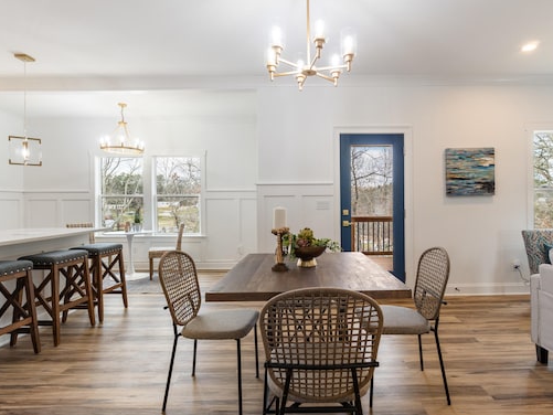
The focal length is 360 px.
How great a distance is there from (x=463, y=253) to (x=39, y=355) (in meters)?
4.48

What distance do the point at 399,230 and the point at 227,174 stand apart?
10.6 feet

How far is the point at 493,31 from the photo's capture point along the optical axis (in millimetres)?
3190

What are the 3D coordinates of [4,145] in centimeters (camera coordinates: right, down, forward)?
(-450, -104, 636)

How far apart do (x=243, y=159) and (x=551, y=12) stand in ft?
15.3

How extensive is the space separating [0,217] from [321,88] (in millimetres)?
5721

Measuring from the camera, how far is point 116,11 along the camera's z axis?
3.06 m

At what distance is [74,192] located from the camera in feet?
22.0

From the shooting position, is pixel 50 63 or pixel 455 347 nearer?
pixel 455 347

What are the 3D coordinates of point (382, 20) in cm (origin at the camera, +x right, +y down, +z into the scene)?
(93, -163, 304)

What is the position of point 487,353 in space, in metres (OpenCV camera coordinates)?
(1.63, 1.13, 2.61)

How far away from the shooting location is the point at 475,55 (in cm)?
374

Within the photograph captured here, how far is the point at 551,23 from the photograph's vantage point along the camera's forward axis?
9.83 feet

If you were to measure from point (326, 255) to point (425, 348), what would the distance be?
1.10 m

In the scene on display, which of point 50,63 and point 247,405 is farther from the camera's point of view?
point 50,63

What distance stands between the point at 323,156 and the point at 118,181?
412cm

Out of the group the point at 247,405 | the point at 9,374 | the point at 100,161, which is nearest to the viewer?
the point at 247,405

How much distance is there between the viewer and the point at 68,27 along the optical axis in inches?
132

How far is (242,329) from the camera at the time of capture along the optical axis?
2.03 meters

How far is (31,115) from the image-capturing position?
21.6ft

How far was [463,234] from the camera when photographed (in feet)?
14.3

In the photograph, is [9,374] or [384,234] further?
[384,234]

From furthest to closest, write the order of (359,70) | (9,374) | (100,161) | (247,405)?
(100,161)
(359,70)
(9,374)
(247,405)
